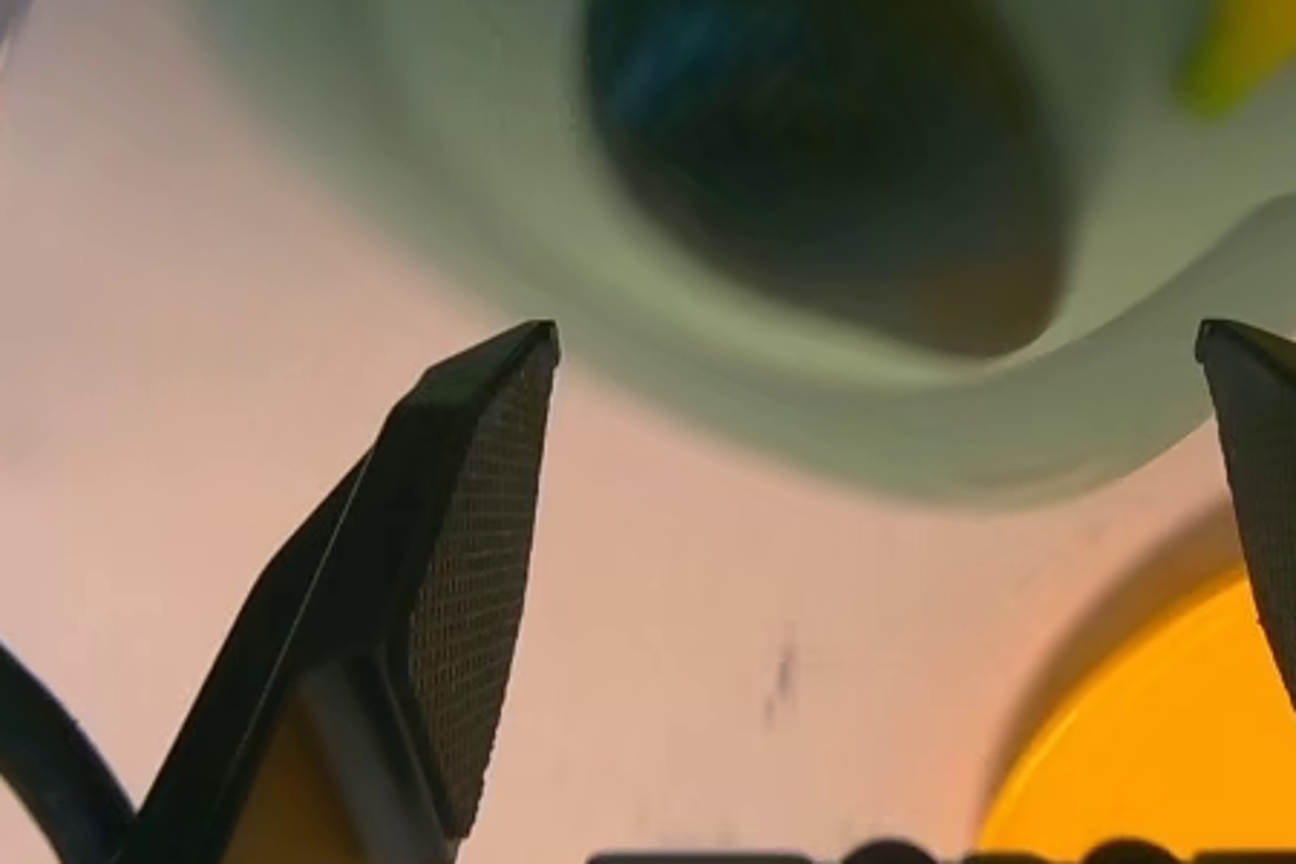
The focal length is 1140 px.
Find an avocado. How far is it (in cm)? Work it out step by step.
Location: (816, 105)
Opposite edges: (586, 10), (1058, 187)
Span in the image = sqrt((1058 - 586)**2 + (187 - 10)**2) = 504 px
Actual span ~ 9.4 cm
Depth = focal length * actual span / span in the image = 1140 * 9.4 / 504 = 21.3 cm
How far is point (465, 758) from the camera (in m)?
0.093
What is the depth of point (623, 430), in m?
0.236
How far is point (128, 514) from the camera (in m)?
0.237
